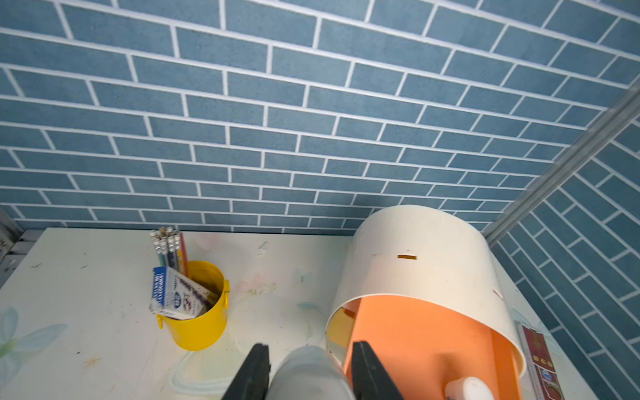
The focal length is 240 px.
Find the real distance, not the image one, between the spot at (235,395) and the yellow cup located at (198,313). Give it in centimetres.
32.4 cm

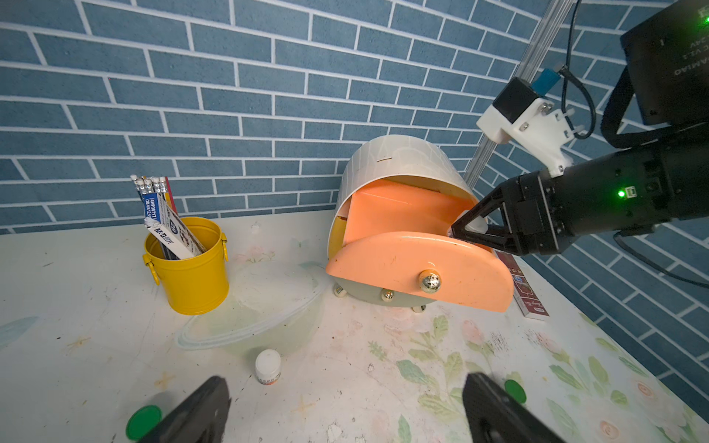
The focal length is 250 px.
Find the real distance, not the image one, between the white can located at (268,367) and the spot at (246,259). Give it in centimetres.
22.6 cm

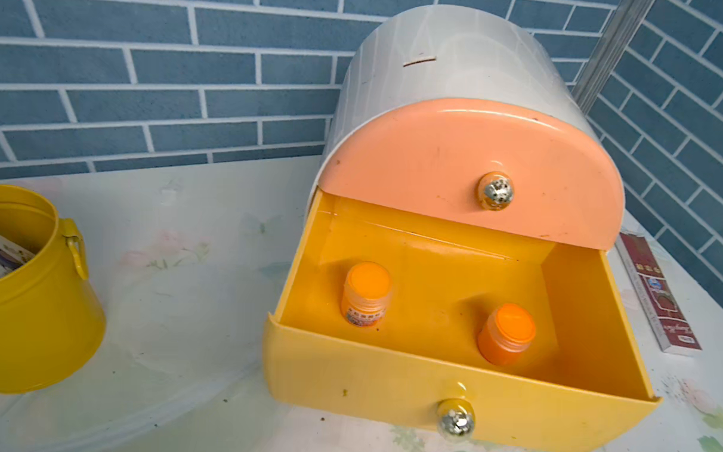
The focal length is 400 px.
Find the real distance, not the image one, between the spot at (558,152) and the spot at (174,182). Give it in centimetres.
43.2 cm

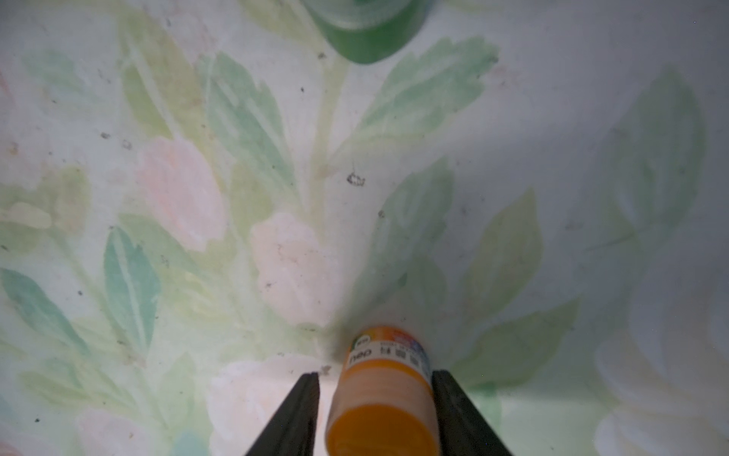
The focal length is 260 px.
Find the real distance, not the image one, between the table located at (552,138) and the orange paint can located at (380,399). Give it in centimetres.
8.7 cm

